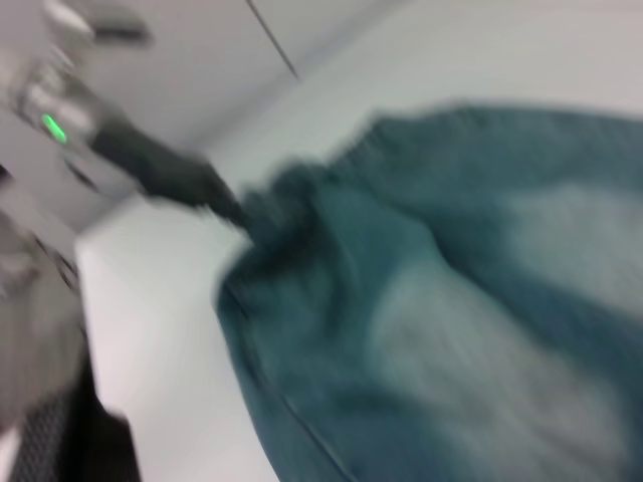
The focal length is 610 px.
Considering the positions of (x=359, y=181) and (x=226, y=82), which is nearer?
(x=359, y=181)

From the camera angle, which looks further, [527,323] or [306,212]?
[306,212]

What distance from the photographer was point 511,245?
1.314 feet

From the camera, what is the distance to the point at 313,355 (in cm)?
41.7

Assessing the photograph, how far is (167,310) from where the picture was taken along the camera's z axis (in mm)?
598

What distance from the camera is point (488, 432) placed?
31.2 centimetres

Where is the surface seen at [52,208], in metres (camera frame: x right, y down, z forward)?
(-0.384, -0.048, 0.857)

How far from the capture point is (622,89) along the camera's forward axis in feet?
1.53

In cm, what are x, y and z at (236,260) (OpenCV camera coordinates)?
(-8.4, 1.6, 55.7)

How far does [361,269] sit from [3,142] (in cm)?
57.1

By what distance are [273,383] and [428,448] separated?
0.13 metres

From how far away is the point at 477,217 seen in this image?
43.6 centimetres

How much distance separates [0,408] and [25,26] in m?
1.94

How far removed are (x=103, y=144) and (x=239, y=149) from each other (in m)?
0.31

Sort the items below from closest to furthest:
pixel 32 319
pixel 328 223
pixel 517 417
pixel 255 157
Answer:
pixel 517 417 < pixel 328 223 < pixel 255 157 < pixel 32 319

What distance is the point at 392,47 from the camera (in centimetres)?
78.2

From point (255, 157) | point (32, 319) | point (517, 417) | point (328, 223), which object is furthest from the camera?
point (32, 319)

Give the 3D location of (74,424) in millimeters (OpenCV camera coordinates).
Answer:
(-298, 214, 725)

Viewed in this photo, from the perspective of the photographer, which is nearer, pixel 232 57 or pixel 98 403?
pixel 98 403

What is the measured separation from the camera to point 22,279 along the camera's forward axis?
10.203 ft

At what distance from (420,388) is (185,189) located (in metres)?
0.27

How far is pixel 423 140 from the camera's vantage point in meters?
0.54

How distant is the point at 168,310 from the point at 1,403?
6.704ft
